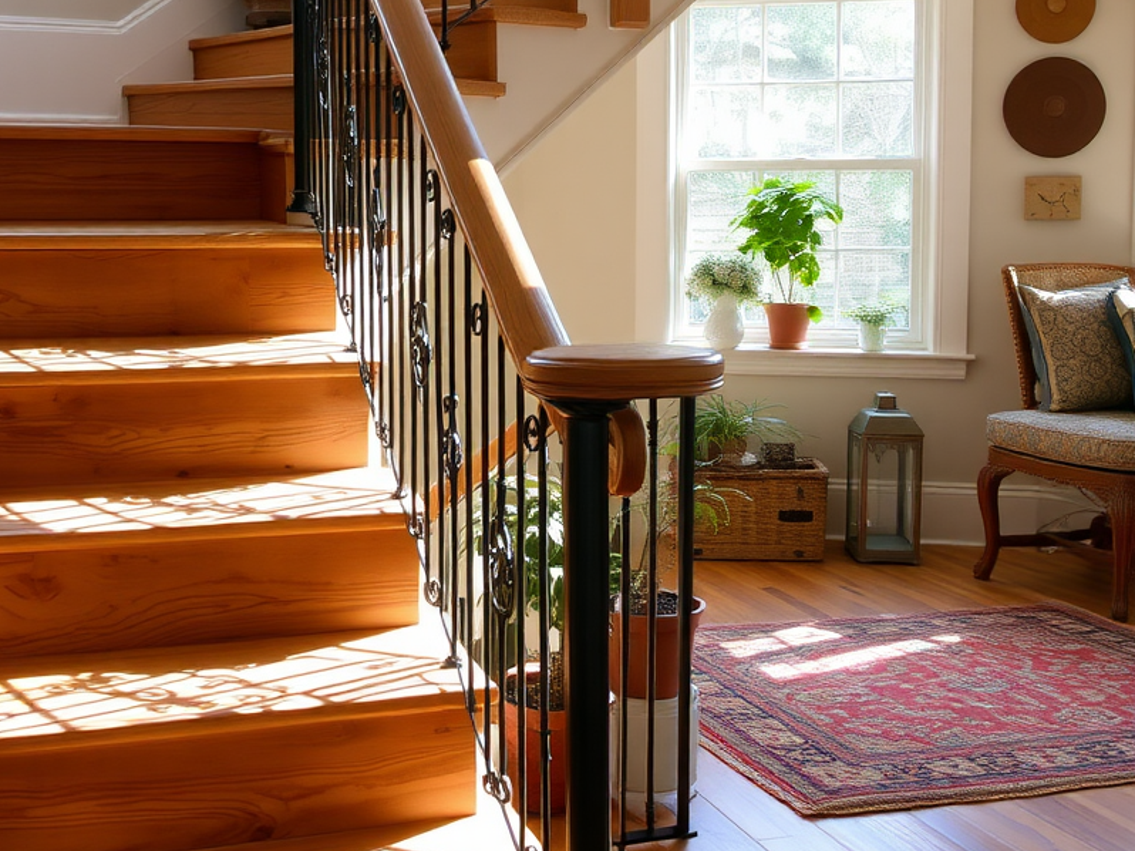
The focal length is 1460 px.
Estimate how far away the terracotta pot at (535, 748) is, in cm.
315.0
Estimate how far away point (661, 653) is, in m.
3.354
